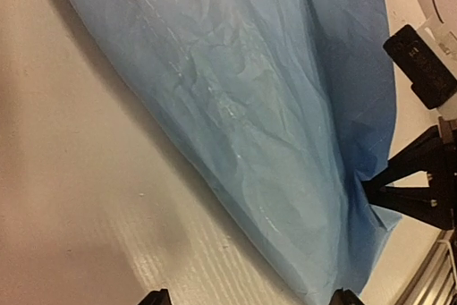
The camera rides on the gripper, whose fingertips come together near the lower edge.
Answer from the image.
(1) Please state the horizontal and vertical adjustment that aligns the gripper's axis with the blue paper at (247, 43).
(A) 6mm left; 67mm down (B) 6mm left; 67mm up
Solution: B
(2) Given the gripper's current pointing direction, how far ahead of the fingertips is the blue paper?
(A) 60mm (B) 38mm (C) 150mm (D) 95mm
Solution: C
